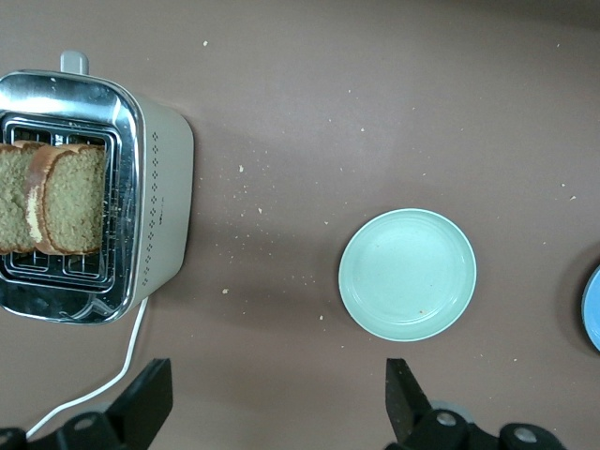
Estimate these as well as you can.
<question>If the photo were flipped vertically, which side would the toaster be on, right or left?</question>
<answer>left</answer>
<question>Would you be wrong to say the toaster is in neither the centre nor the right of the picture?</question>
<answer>no</answer>
